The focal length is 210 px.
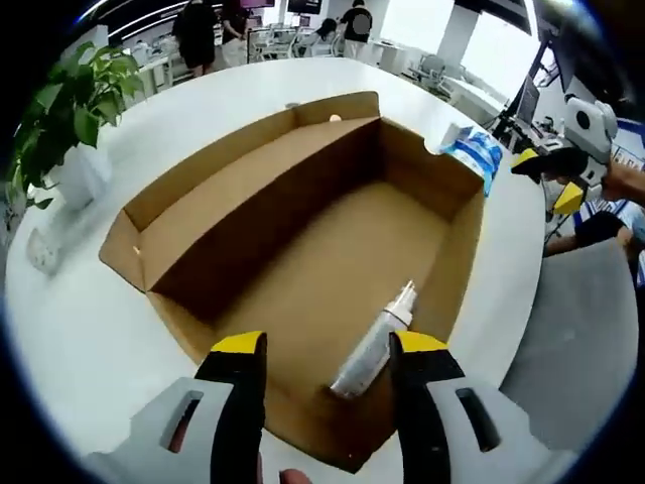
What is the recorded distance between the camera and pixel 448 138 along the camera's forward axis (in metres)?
0.381

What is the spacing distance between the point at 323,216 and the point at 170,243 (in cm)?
16.4

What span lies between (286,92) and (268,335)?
0.539m

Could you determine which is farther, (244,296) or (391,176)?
(391,176)

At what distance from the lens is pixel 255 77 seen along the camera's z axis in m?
0.514

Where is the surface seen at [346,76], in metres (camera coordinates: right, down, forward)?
(0.056, -0.588, 0.593)

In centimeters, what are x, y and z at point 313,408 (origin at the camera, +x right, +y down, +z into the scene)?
(-1.4, 14.1, 13.8)

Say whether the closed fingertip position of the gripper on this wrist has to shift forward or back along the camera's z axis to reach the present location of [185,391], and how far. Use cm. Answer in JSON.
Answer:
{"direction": "back", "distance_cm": 7.9}

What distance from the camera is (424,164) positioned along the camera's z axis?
23.5 centimetres

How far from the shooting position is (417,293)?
0.204 meters

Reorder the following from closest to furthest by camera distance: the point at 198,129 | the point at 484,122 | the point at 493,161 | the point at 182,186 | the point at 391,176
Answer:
the point at 182,186, the point at 391,176, the point at 198,129, the point at 493,161, the point at 484,122

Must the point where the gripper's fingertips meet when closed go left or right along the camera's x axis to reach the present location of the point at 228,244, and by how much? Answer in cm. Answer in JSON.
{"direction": "left", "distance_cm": 7.1}

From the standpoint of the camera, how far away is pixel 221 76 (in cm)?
53.3

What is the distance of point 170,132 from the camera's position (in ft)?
1.023

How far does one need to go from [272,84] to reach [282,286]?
57.8 cm

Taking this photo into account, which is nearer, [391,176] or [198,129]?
[391,176]

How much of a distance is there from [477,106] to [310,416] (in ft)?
8.797

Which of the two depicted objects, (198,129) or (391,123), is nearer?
(391,123)

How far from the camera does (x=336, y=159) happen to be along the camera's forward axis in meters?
0.206

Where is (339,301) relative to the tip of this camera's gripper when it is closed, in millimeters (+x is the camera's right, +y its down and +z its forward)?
(11, 7, 68)

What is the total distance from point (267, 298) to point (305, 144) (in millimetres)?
154

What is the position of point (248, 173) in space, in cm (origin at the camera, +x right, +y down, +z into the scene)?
(-7.5, -6.1, 17.7)

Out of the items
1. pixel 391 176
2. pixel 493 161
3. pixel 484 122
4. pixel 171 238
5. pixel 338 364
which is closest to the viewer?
pixel 171 238

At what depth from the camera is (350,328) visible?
0.181m

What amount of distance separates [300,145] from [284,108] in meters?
0.268

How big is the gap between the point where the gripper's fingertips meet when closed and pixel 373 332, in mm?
53

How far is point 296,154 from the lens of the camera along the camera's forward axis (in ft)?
0.580
